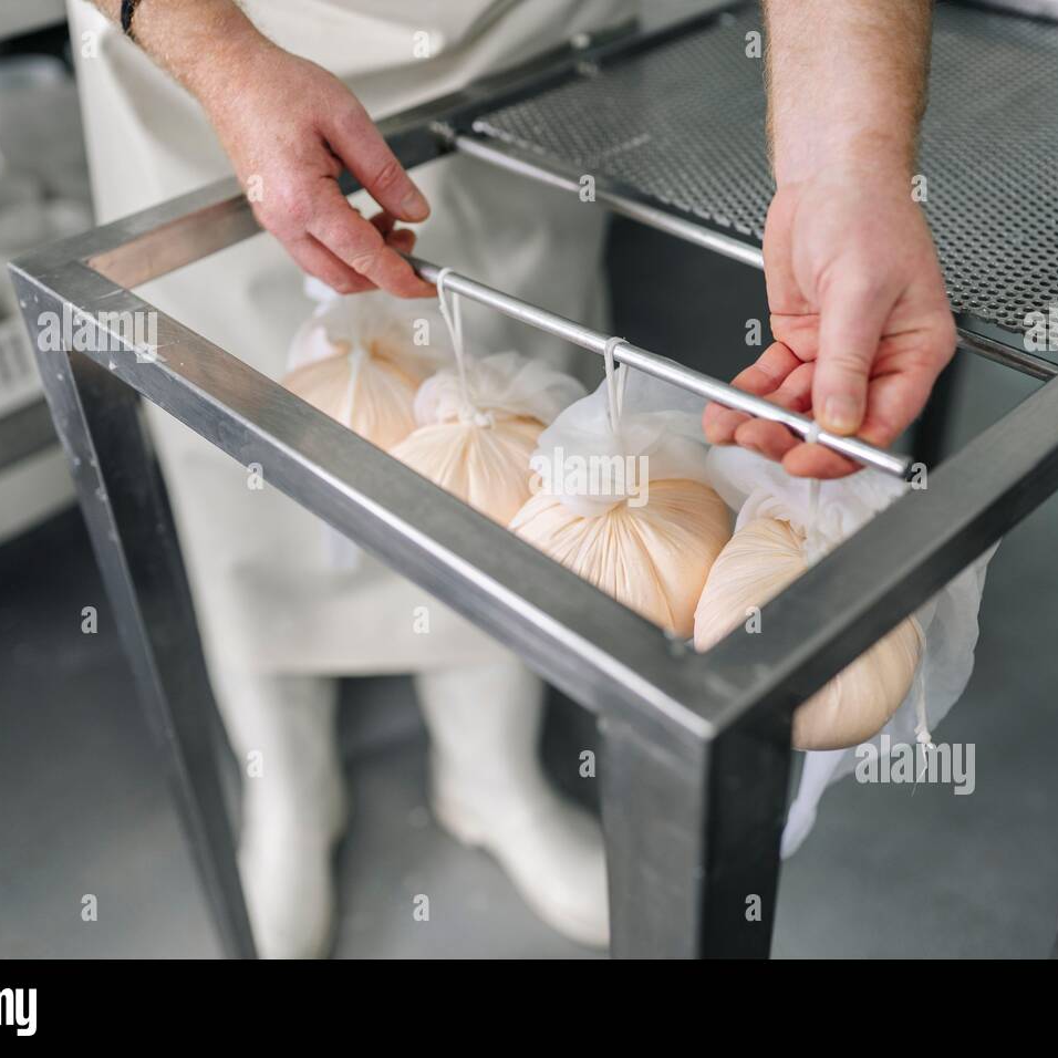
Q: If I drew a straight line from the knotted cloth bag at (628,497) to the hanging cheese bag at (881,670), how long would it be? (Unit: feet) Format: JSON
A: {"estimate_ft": 0.7}
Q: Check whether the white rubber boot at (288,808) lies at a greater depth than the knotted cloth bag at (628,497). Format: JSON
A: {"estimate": true}
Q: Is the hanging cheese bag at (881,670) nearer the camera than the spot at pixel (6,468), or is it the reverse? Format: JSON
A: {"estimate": "hanging cheese bag at (881,670)"}
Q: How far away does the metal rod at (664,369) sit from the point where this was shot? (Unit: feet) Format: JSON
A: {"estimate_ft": 3.6}
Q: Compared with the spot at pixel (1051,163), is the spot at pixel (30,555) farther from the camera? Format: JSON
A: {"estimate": true}
